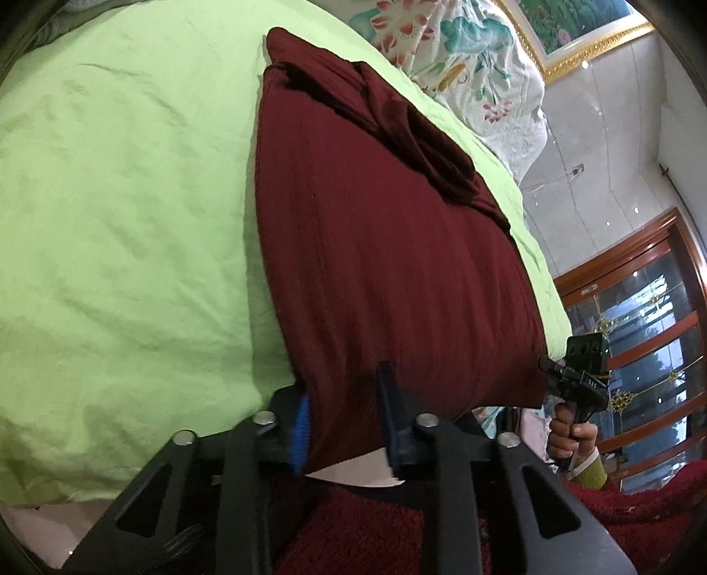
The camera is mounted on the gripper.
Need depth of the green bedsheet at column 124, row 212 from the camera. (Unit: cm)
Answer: 7.9 centimetres
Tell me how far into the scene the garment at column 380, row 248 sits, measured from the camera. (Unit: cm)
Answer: 17.1 centimetres
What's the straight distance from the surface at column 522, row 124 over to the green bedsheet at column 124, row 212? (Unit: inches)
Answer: 45.8 inches
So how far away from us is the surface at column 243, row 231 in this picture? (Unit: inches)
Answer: 4.7 inches
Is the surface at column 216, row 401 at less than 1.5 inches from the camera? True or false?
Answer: false
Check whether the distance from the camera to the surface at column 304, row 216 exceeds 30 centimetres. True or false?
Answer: false
